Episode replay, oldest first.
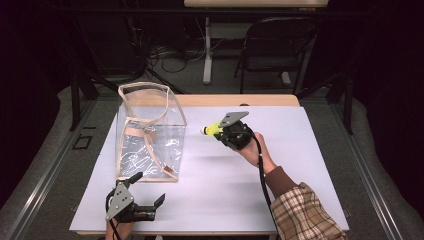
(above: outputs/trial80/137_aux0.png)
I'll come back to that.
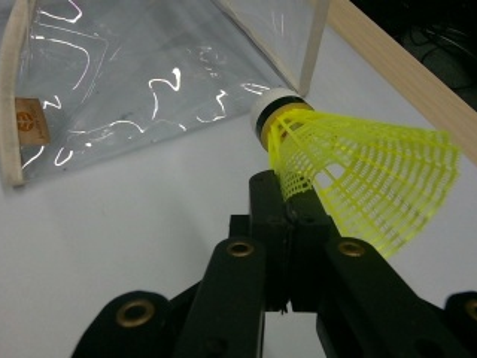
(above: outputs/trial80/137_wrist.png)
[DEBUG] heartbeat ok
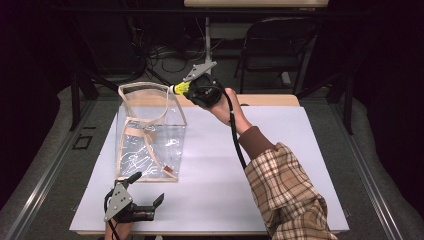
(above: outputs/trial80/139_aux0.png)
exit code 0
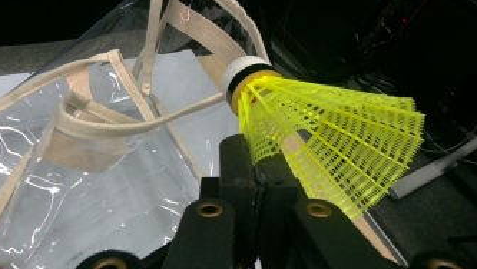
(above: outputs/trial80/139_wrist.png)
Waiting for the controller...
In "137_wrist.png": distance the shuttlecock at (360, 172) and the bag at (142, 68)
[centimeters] 24.7
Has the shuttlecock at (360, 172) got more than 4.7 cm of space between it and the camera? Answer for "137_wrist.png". yes
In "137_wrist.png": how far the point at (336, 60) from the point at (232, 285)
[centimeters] 33.0
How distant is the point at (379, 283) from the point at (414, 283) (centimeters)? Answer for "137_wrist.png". 19.5
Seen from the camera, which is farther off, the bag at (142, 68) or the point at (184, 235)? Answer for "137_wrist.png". bag at (142, 68)
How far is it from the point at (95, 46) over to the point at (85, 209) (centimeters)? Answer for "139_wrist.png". 16.9
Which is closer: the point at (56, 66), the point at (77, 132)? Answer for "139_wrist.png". point at (77, 132)
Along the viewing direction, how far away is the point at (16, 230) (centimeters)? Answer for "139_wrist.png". 28.6
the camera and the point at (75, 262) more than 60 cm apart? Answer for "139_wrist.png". no
